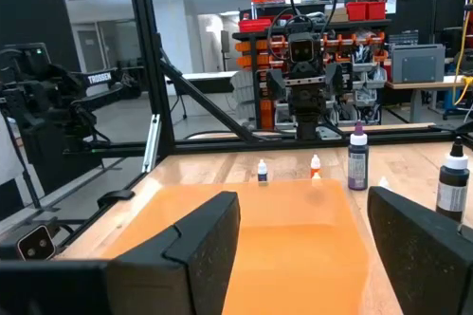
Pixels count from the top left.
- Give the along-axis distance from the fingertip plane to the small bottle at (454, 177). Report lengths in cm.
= 26.4
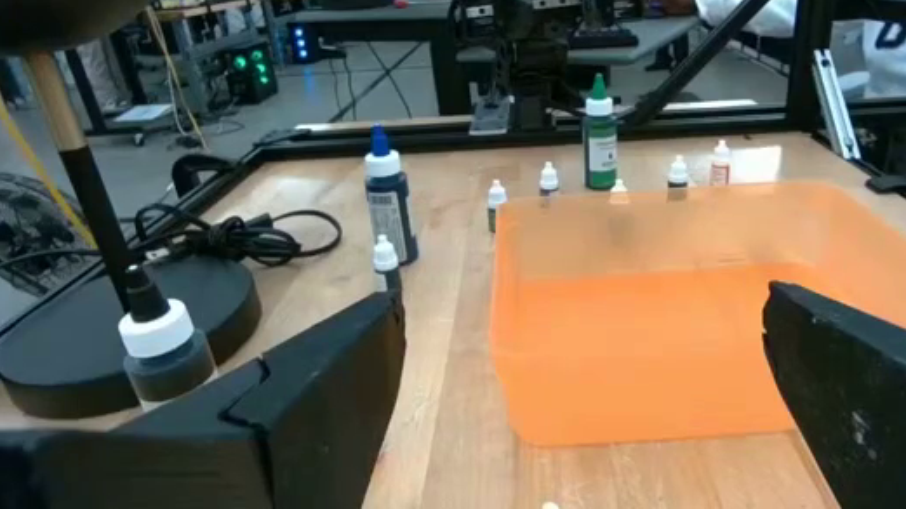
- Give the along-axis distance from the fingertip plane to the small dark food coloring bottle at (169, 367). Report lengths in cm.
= 10.9
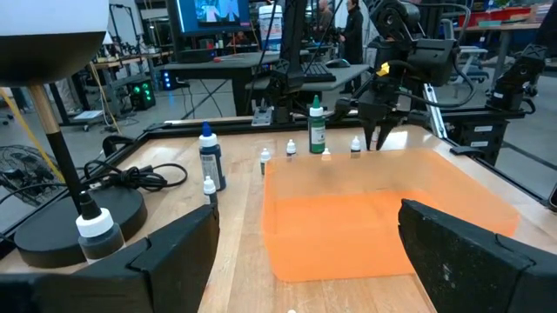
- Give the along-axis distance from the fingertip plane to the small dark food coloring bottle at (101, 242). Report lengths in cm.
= 10.9
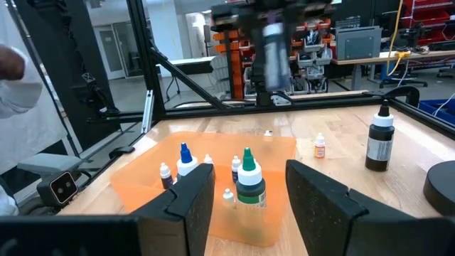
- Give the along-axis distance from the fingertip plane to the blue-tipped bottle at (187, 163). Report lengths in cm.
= 16.6
